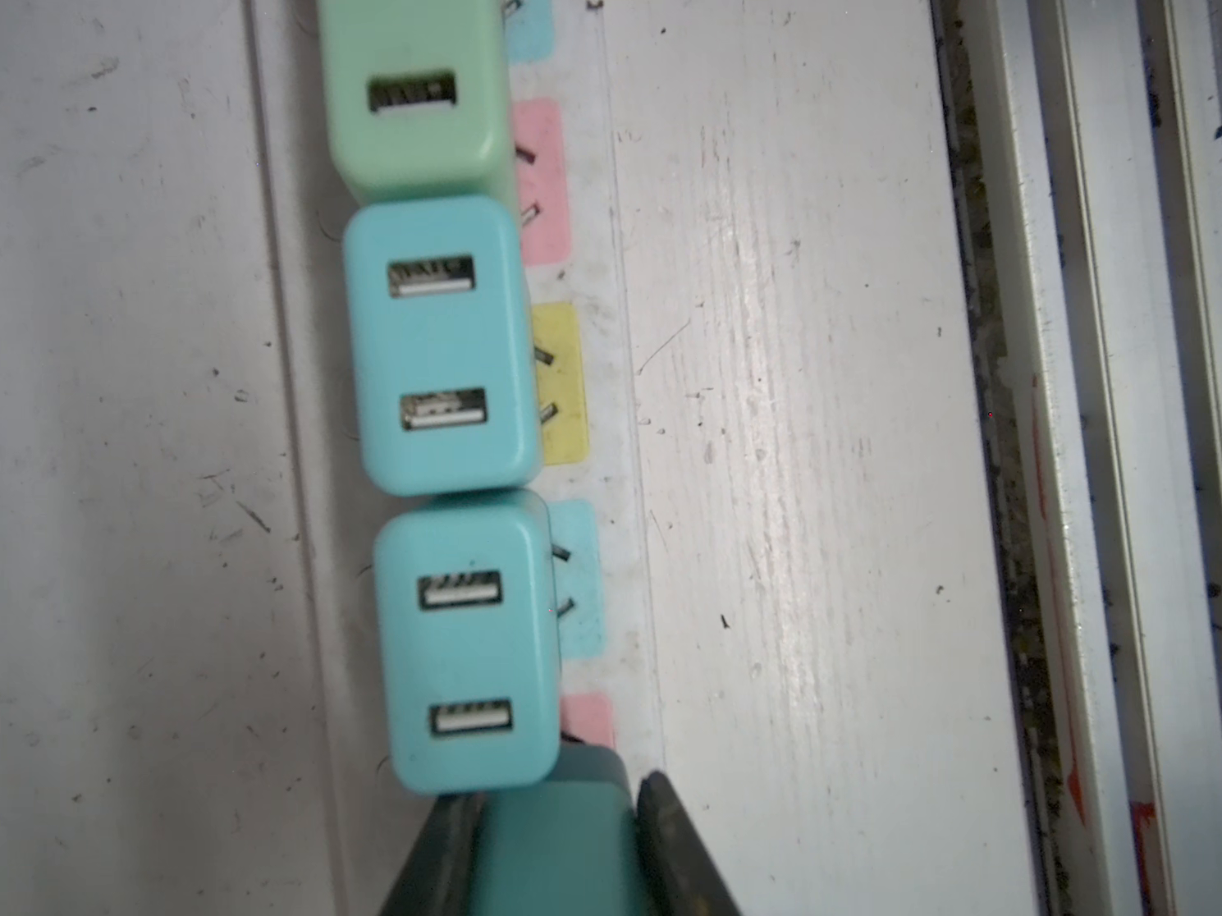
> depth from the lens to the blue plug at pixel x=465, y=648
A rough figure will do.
83 millimeters
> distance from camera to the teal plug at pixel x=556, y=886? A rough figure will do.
74 millimeters
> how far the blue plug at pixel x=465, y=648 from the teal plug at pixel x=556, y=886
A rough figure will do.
32 millimeters
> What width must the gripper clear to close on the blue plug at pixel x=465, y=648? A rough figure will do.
27 millimeters
